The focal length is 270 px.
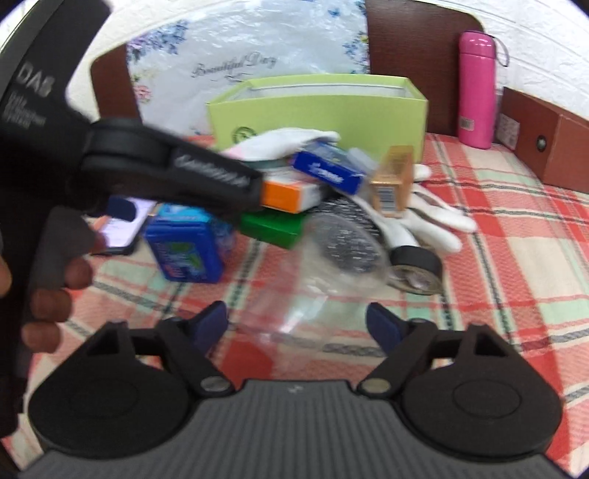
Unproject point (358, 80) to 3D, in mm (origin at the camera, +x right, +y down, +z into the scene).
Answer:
(104, -265, 391)

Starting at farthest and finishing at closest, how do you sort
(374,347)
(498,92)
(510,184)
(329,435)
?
(498,92)
(510,184)
(374,347)
(329,435)

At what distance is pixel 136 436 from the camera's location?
0.114 ft

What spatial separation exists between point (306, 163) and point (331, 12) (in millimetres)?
339

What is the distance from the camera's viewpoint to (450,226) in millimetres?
204

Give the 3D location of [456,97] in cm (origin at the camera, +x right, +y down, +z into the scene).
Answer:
(28.1, -25.1, 37.3)

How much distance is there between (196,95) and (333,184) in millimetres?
423

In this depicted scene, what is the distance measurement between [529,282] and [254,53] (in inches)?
20.16

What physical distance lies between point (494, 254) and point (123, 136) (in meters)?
0.282

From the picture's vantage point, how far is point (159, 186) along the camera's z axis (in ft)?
0.324

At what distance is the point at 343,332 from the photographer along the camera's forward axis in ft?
0.562

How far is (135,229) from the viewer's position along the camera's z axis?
0.876ft

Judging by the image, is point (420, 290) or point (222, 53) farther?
point (222, 53)

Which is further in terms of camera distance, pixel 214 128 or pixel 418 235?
pixel 214 128

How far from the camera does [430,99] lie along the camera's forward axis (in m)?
0.389

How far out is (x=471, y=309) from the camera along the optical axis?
169mm

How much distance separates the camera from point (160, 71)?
0.433 meters

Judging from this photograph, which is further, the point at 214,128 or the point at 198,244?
the point at 214,128

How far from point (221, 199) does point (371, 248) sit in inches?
4.48

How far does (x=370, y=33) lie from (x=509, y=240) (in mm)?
372

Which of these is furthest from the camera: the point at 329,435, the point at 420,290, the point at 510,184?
the point at 510,184

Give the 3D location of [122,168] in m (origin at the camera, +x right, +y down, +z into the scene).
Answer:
(-0.061, -0.025, 0.080)

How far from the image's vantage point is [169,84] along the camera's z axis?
45.3cm
